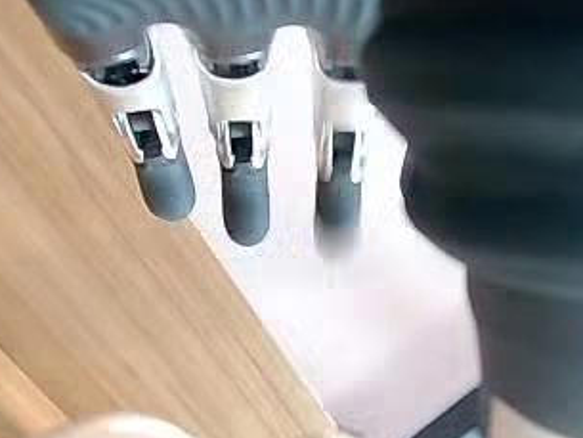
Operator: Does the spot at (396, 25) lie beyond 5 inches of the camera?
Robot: no
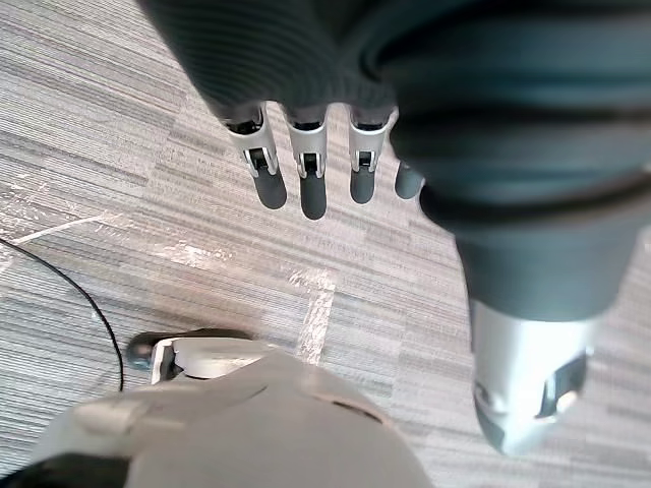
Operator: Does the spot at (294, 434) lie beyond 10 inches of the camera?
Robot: no
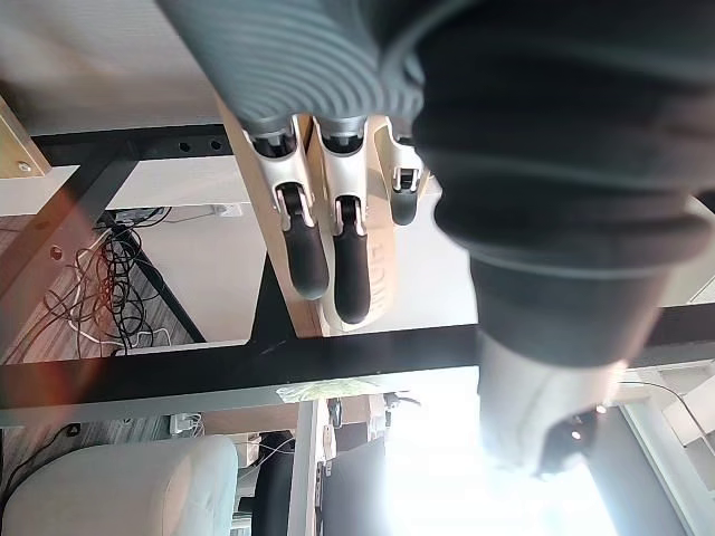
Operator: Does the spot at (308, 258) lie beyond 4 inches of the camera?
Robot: yes
